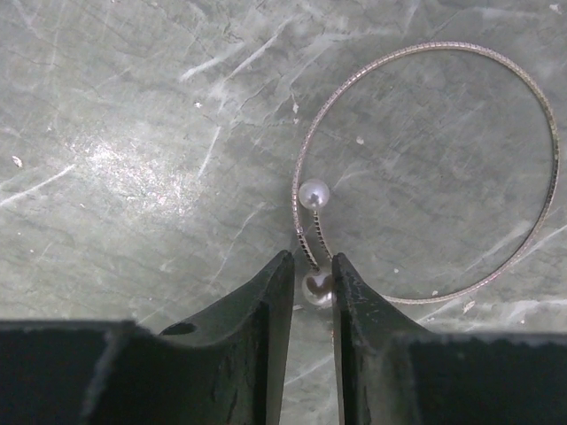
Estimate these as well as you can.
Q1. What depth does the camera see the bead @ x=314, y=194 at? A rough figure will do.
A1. about 15 centimetres

